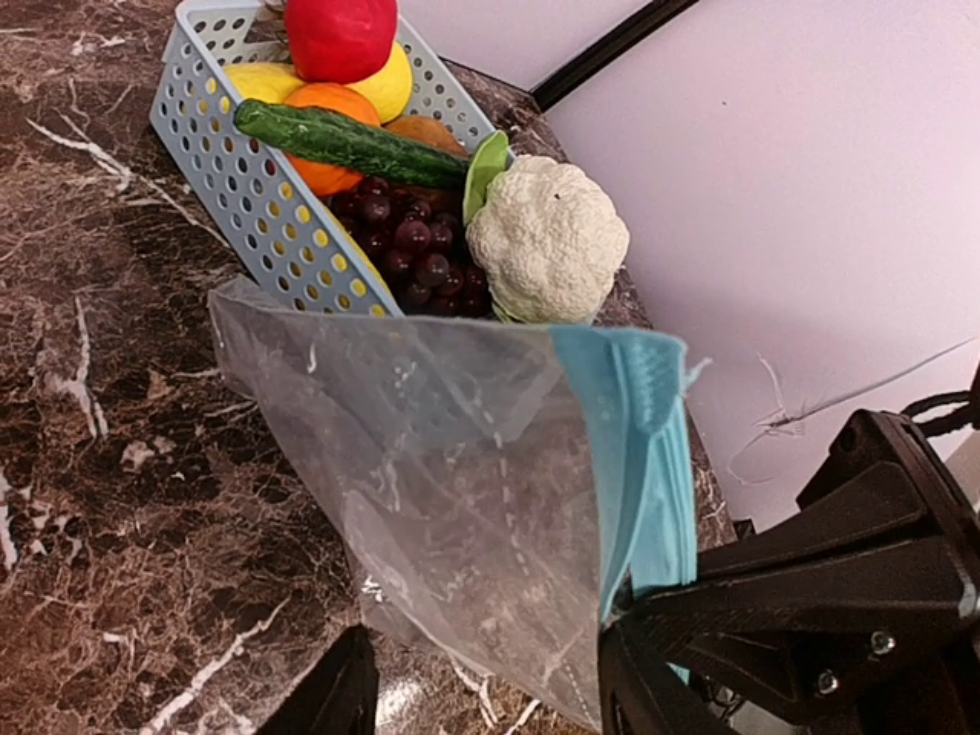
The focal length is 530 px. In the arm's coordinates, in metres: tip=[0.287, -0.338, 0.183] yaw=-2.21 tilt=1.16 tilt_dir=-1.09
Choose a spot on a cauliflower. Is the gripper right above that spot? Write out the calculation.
Cauliflower: pixel (547, 241)
Spot straight below the gripper: (225, 636)
Offset right in the picture ≈ 0.106 m
Offset up in the picture ≈ 0.222 m
Picture right, in the arm's axes = (cos(yaw), sin(yaw)) = (cos(-2.21), sin(-2.21)) = (-0.597, -0.803)
Picture up, in the arm's axes = (-sin(yaw), cos(yaw)) = (0.803, -0.597)
Move = offset right * picture right + offset up * picture up = 0.106 * (-0.597, -0.803) + 0.222 * (0.803, -0.597) = (0.115, -0.218) m
Goal = tip + move = (0.287, -0.338) + (0.115, -0.218) = (0.402, -0.556) m
Distance to move = sqrt(0.115^2 + (-0.218)^2) = 0.246 m
Lined up (within 0.02 m)? 0.246 >= 0.02, so no
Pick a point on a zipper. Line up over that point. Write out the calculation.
Zipper: pixel (651, 446)
Spot straight below the gripper: (225, 636)
Offset right in the picture ≈ -0.008 m (measured parallel to the ground, though from here the point appears right of the landing spot)
Offset up in the picture ≈ 0.028 m
Picture right, in the arm's axes = (cos(yaw), sin(yaw)) = (cos(-2.21), sin(-2.21)) = (-0.597, -0.803)
Picture up, in the arm's axes = (-sin(yaw), cos(yaw)) = (0.803, -0.597)
Move = offset right * picture right + offset up * picture up = -0.008 * (-0.597, -0.803) + 0.028 * (0.803, -0.597) = (0.027, -0.010) m
Goal = tip + move = (0.287, -0.338) + (0.027, -0.010) = (0.314, -0.348) m
Distance to move = sqrt(0.027^2 + (-0.010)^2) = 0.029 m
Lined up before moving (within 0.02 m)? 0.029 >= 0.02, so no
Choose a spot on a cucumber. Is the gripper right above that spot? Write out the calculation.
Cucumber: pixel (345, 141)
Spot straight below the gripper: (225, 636)
Offset right in the picture ≈ -0.024 m (measured parallel to the ground, though from here the point appears right of the landing spot)
Offset up in the picture ≈ 0.214 m
Picture right, in the arm's axes = (cos(yaw), sin(yaw)) = (cos(-2.21), sin(-2.21)) = (-0.597, -0.803)
Picture up, in the arm's axes = (-sin(yaw), cos(yaw)) = (0.803, -0.597)
Move = offset right * picture right + offset up * picture up = -0.024 * (-0.597, -0.803) + 0.214 * (0.803, -0.597) = (0.186, -0.108) m
Goal = tip + move = (0.287, -0.338) + (0.186, -0.108) = (0.473, -0.446) m
Distance to move = sqrt(0.186^2 + (-0.108)^2) = 0.215 m
Lined up (within 0.02 m)? 0.215 >= 0.02, so no
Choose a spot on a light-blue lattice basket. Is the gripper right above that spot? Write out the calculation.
Light-blue lattice basket: pixel (230, 169)
Spot straight below the gripper: (225, 636)
Offset right in the picture ≈ -0.066 m
Offset up in the picture ≈ 0.211 m
Picture right, in the arm's axes = (cos(yaw), sin(yaw)) = (cos(-2.21), sin(-2.21)) = (-0.597, -0.803)
Picture up, in the arm's axes = (-sin(yaw), cos(yaw)) = (0.803, -0.597)
Move = offset right * picture right + offset up * picture up = -0.066 * (-0.597, -0.803) + 0.211 * (0.803, -0.597) = (0.209, -0.073) m
Goal = tip + move = (0.287, -0.338) + (0.209, -0.073) = (0.496, -0.411) m
Distance to move = sqrt(0.209^2 + (-0.073)^2) = 0.221 m
Lined up (within 0.02 m)? 0.221 >= 0.02, so no
